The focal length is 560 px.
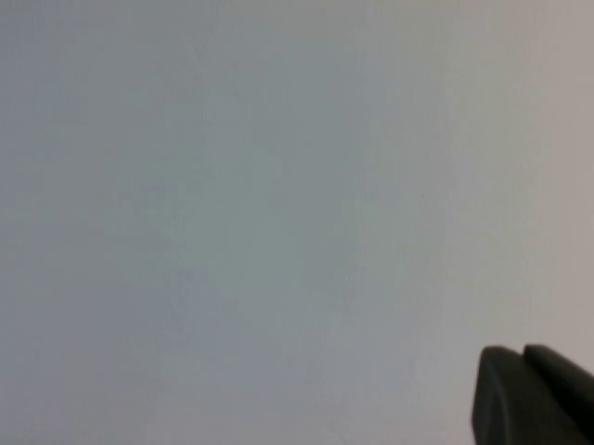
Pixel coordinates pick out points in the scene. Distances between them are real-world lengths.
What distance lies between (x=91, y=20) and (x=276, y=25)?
12.5 cm

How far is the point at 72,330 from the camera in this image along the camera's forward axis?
0.429m

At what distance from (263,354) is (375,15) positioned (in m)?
0.266

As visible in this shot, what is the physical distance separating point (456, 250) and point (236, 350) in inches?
7.42

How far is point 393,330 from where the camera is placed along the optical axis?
1.468 ft

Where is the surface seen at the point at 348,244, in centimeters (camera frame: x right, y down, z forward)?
(4.1, 0.7, 43.2)

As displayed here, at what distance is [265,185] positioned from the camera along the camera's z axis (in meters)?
0.419

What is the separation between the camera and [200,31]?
0.393m

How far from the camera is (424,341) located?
0.451 m

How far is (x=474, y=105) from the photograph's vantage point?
1.391 ft

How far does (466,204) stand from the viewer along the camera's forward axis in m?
0.434

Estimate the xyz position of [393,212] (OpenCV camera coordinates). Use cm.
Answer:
(7.5, -1.7, 43.0)

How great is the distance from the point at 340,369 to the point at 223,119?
21.5 centimetres

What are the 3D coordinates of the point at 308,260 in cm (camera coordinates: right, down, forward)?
(1.0, 2.0, 43.2)

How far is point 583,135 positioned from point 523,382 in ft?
1.296

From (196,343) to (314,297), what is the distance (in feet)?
0.322

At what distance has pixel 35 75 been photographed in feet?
1.283

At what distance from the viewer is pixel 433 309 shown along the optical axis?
44.7cm
